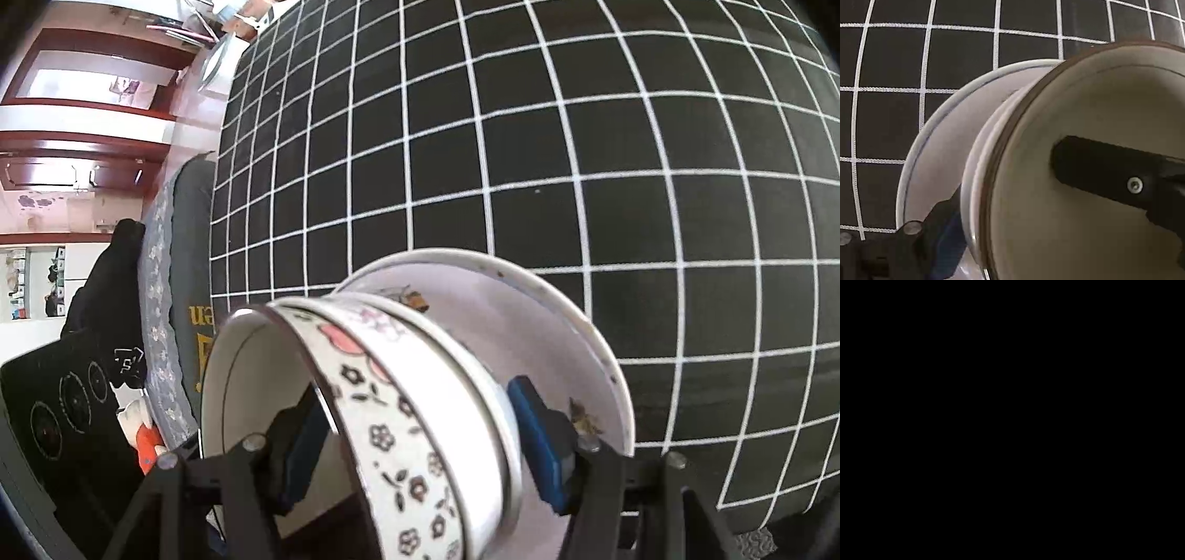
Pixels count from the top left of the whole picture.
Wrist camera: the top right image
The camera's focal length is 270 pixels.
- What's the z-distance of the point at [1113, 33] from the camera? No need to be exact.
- Maybe 19 centimeters.
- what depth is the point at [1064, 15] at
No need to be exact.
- I'd say 18 centimeters.
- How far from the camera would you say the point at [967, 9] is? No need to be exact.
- Approximately 17 centimeters.
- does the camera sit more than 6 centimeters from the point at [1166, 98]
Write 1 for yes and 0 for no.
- 1
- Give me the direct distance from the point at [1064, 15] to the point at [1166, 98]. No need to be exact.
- It comes to 11 centimeters.
